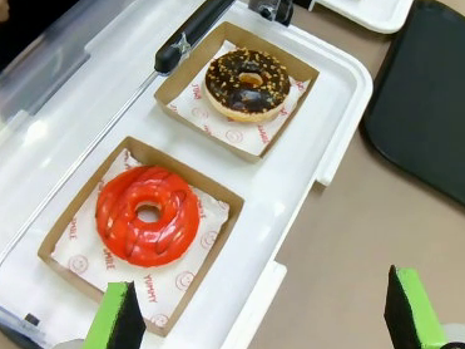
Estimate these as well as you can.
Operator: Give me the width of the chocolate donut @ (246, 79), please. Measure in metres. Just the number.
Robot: 0.09
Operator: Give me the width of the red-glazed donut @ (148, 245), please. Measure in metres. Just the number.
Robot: 0.09
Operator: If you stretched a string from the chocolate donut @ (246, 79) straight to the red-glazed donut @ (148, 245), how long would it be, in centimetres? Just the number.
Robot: 21
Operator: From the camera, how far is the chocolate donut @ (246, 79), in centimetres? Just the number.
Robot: 49
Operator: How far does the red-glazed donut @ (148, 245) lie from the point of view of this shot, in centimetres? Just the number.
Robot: 37
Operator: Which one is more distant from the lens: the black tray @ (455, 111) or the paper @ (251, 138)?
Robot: black tray
